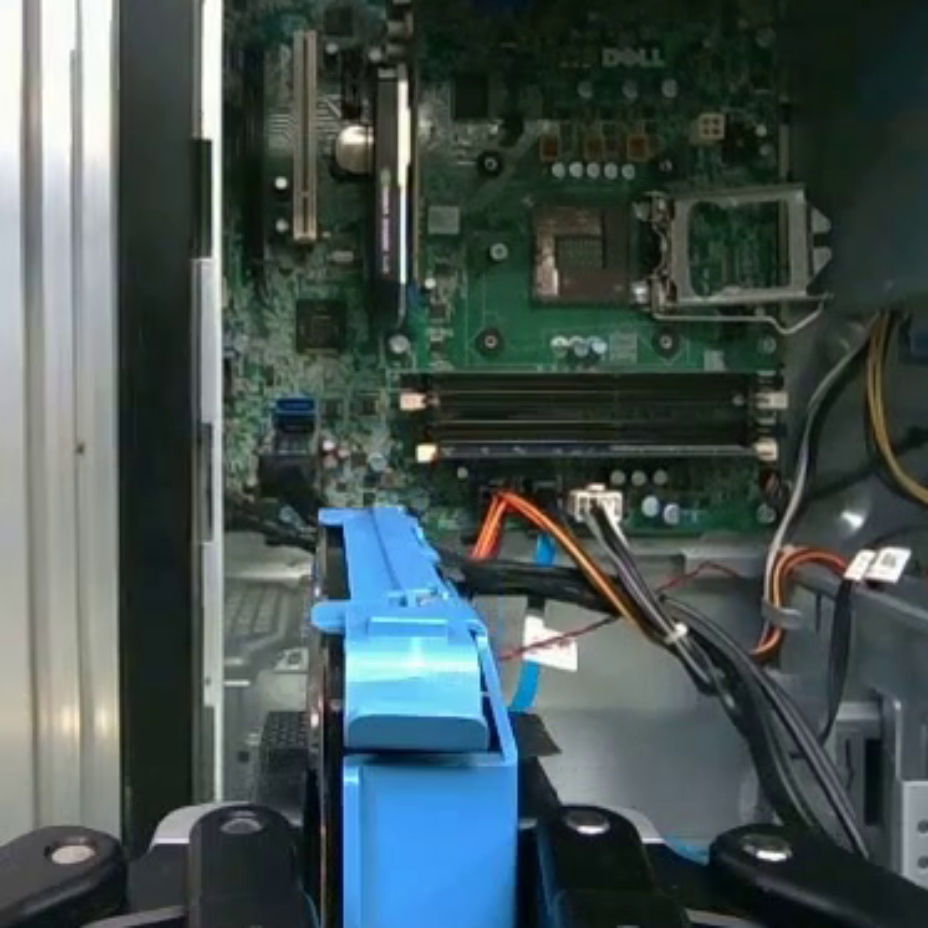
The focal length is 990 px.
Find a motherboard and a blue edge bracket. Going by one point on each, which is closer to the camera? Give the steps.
Motherboard: at (523, 237), depth ≈ 41.5 cm
Blue edge bracket: at (429, 742), depth ≈ 11.7 cm
Depths: 11.7 < 41.5
Answer: blue edge bracket
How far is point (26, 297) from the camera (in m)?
0.432
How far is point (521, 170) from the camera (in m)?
0.415
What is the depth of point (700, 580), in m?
0.423
